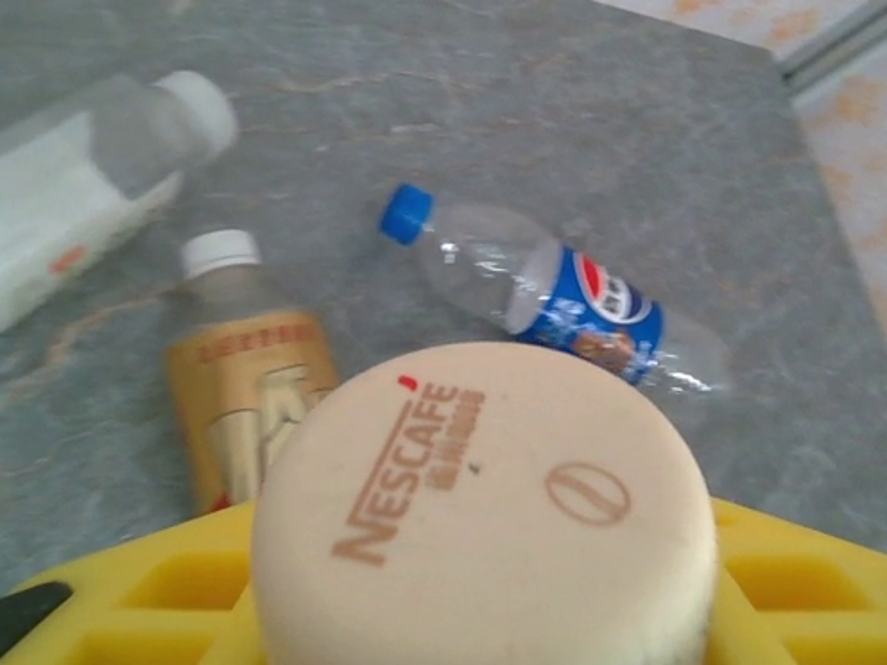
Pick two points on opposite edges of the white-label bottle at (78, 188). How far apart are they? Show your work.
Real size ≈ 6.4 cm
Edges: (25, 120), (118, 240)
Size in pixels = √((118 - 25)² + (240 - 120)²) = 152 px
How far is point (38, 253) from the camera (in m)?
0.247
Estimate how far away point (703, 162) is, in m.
0.594
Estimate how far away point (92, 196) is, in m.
0.260
